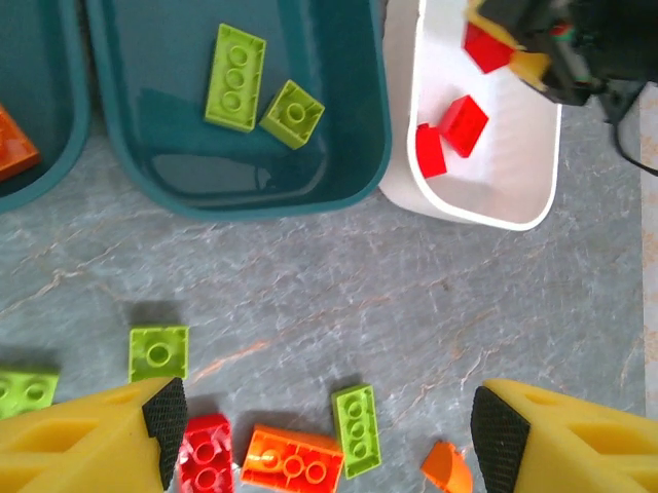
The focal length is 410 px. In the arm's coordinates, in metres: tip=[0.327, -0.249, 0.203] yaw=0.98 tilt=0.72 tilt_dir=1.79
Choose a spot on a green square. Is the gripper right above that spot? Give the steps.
Green square: pixel (158, 352)
Spot straight below the gripper: (179, 314)
Gap right in the image: about -0.015 m
Gap up in the image: about -0.019 m
Image right, in the arm's axes = (cos(yaw), sin(yaw)) = (cos(0.98), sin(0.98)) = (0.557, 0.830)
Image up, in the arm's axes = (-sin(yaw), cos(yaw)) = (-0.830, 0.557)
Move = gap right * image right + gap up * image up = -0.015 * (0.557, 0.830) + (-0.019) * (-0.830, 0.557) = (0.007, -0.023) m
Goal = tip + move = (0.327, -0.249) + (0.007, -0.023) = (0.334, -0.272) m
Distance to move = sqrt(0.007^2 + (-0.023)^2) = 0.024 m
Lined up (within 0.02 m)? 0.024 >= 0.02, so no
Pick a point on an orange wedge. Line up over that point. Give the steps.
Orange wedge: pixel (448, 467)
Spot straight below the gripper: (179, 314)
Gap right in the image: about 0.208 m
Gap up in the image: about -0.139 m
Image right, in the arm's axes = (cos(yaw), sin(yaw)) = (cos(0.98), sin(0.98)) = (0.557, 0.830)
Image up, in the arm's axes = (-sin(yaw), cos(yaw)) = (-0.830, 0.557)
Move = gap right * image right + gap up * image up = 0.208 * (0.557, 0.830) + (-0.139) * (-0.830, 0.557) = (0.231, 0.095) m
Goal = tip + move = (0.327, -0.249) + (0.231, 0.095) = (0.558, -0.154) m
Distance to move = sqrt(0.231^2 + 0.095^2) = 0.250 m
Lined up before moving (within 0.02 m)? 0.250 >= 0.02, so no
